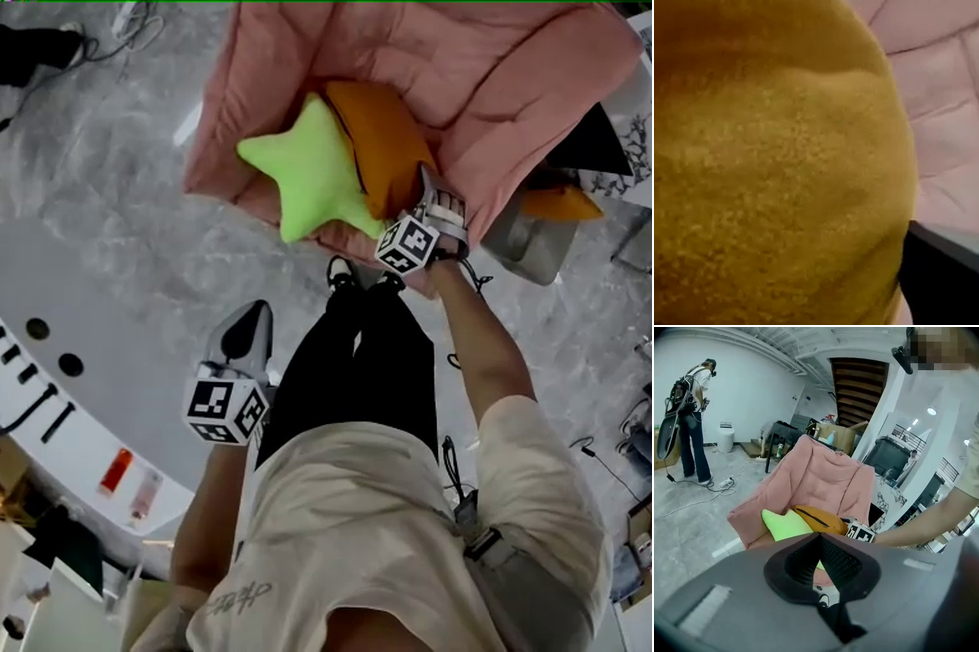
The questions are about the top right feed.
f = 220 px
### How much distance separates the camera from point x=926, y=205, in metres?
It's about 0.294 m away.

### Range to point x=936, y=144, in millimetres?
329 mm from the camera.

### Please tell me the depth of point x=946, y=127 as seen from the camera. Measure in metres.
Looks like 0.330 m.

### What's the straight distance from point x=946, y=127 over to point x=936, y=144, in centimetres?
approx 3.3 cm

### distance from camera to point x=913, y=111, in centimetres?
Depth: 35.2 cm.

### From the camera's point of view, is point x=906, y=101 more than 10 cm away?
yes

